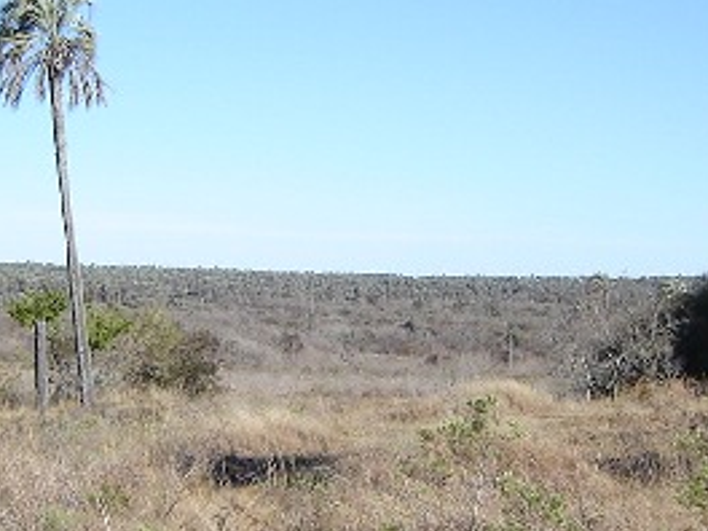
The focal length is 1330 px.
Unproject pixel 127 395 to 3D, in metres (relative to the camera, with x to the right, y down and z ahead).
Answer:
(-4.67, 2.69, 27.21)

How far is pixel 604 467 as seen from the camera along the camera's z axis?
13.1 metres

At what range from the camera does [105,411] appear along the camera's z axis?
73.0 feet

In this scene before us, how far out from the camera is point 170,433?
56.1 ft

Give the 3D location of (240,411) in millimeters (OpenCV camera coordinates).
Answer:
(-1741, 2235, 20179)

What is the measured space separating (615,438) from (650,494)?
5.42 metres

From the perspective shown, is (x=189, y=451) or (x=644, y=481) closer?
(x=644, y=481)

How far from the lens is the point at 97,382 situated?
2841cm

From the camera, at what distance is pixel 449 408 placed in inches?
853

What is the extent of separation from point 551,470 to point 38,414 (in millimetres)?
12096

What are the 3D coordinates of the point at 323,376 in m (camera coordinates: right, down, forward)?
(-0.89, 3.18, 37.79)

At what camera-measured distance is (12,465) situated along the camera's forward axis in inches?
442

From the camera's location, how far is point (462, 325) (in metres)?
59.7

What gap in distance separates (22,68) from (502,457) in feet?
56.5

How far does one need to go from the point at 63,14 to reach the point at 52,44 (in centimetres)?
66

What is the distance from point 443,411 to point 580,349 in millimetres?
6468

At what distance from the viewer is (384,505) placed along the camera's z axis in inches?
357

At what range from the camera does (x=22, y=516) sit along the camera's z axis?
30.0 ft

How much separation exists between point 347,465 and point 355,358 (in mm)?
33767
